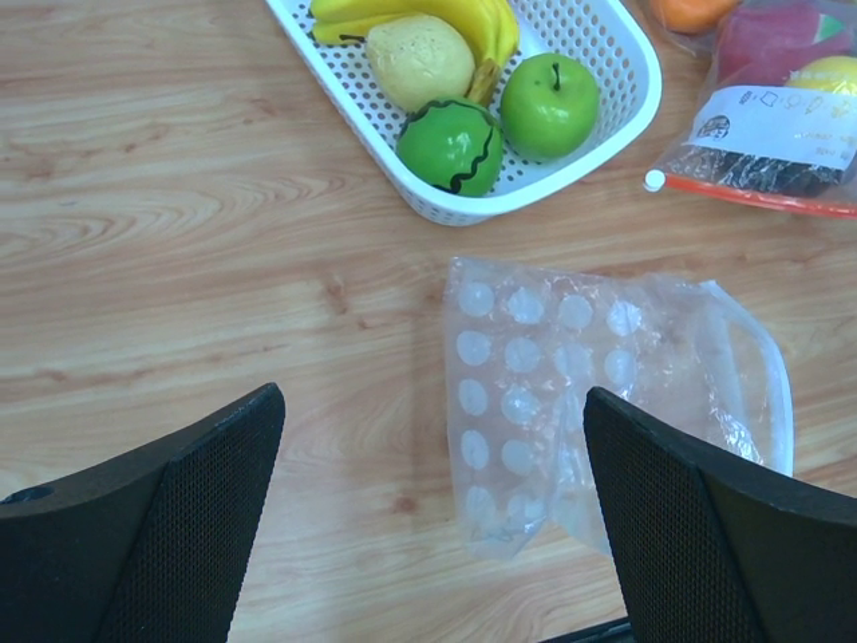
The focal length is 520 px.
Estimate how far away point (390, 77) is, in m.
0.41
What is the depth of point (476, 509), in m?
0.38
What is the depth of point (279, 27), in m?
0.47
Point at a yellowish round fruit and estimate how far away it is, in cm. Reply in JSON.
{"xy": [421, 59], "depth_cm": 39.7}
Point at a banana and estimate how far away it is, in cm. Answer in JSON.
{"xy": [350, 32], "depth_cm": 44.5}
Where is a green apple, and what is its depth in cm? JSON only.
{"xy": [552, 94], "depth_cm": 40.2}
